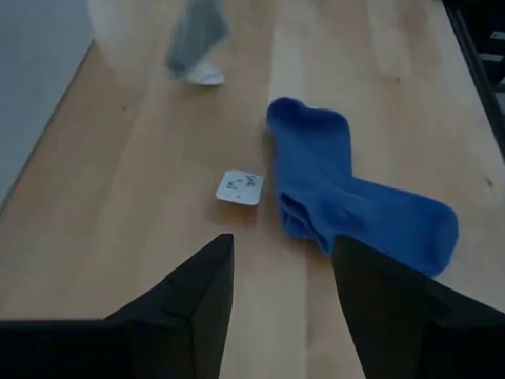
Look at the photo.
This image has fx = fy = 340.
Query: After a horizontal flip of the picture, would the blue sock at pixel <334, 204> sit further to the left or right than the white tag at pixel <241, 185>?
[A] right [B] left
Result: [B] left
Query: If a divider were set up midway between the white tag at pixel <241, 185> and the blue sock at pixel <334, 204>, which compartment would the white tag at pixel <241, 185> end up in, from the camera's view: right or left?
[A] right [B] left
Result: [B] left
